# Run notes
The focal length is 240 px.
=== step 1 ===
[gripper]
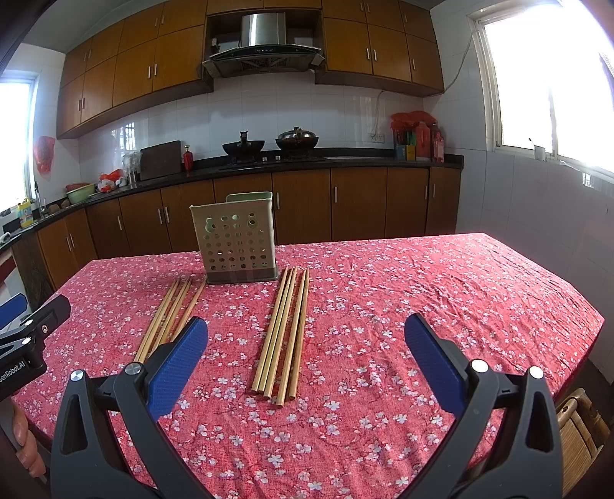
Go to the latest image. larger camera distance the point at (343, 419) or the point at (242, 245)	the point at (242, 245)
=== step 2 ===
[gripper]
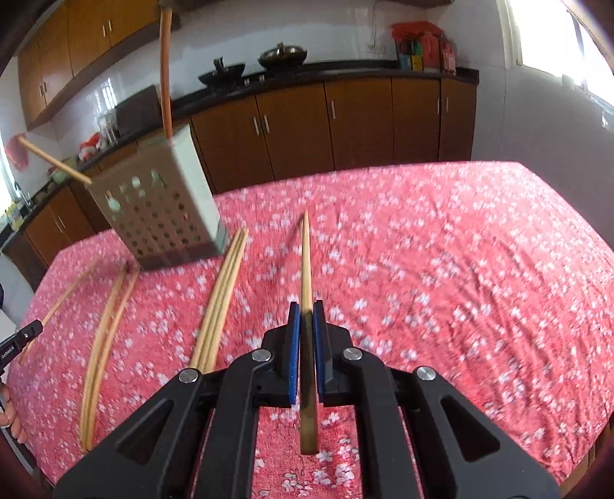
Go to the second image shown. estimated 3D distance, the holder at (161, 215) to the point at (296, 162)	125.1 centimetres
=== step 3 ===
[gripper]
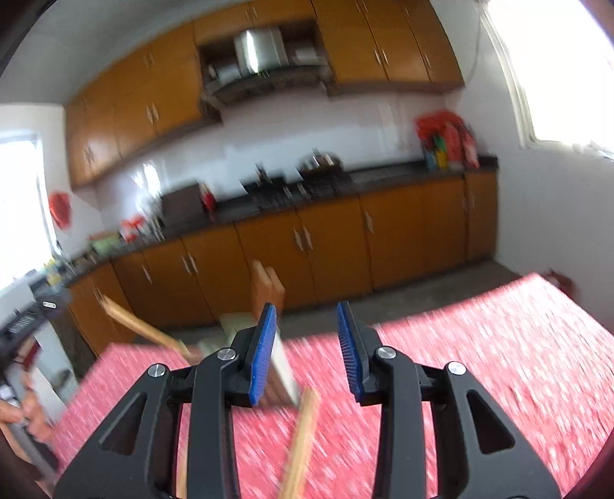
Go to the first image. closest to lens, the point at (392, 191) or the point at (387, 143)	the point at (392, 191)
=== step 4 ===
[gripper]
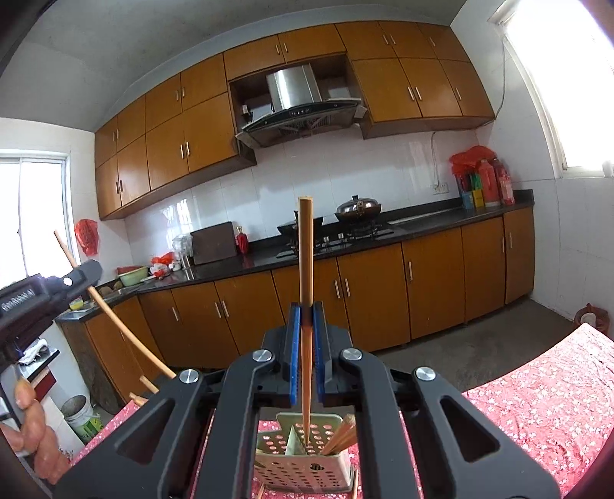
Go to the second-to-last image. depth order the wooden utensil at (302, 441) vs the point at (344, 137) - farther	the point at (344, 137)
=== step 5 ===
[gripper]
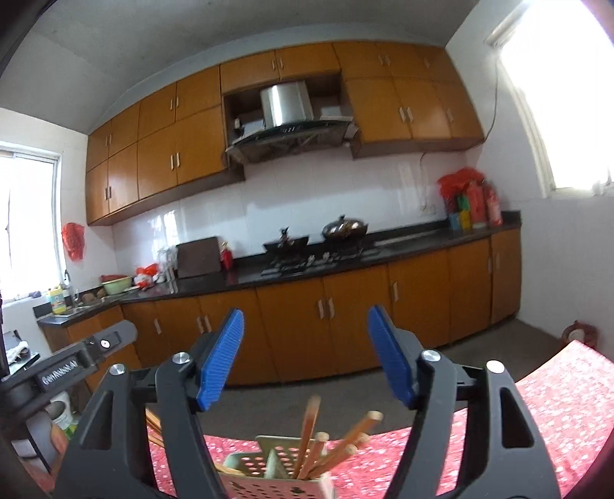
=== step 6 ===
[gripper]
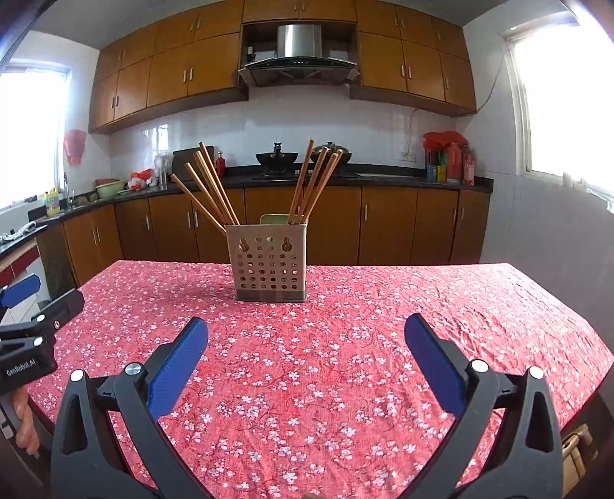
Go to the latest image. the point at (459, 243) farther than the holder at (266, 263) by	124.9 centimetres
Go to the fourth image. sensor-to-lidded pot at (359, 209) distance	143.8 centimetres
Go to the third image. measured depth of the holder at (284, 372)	29.1 centimetres
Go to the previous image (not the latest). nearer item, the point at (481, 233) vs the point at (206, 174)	the point at (481, 233)
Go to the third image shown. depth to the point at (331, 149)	178.7 centimetres
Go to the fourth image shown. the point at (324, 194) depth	181.3 centimetres
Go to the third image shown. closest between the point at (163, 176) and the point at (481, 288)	the point at (481, 288)
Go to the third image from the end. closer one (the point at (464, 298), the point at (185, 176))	the point at (464, 298)
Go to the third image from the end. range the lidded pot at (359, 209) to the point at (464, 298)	91.9 centimetres
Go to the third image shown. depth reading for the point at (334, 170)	151.0 centimetres
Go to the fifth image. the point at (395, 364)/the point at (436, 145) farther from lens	the point at (436, 145)
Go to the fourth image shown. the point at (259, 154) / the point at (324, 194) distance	63.1 centimetres
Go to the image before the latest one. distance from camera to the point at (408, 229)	180.8 centimetres
